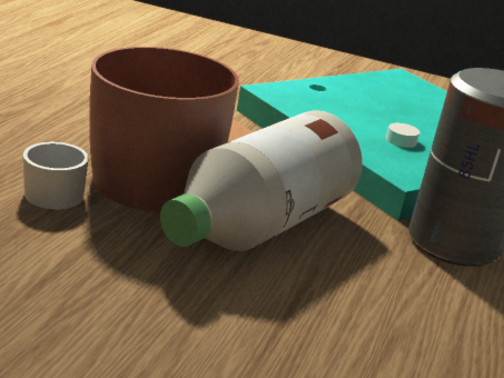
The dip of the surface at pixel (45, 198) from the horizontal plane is 86°.
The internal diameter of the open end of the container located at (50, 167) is 3.9 cm.
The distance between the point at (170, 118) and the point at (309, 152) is 9.5 cm.
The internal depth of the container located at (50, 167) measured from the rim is 2.4 cm.
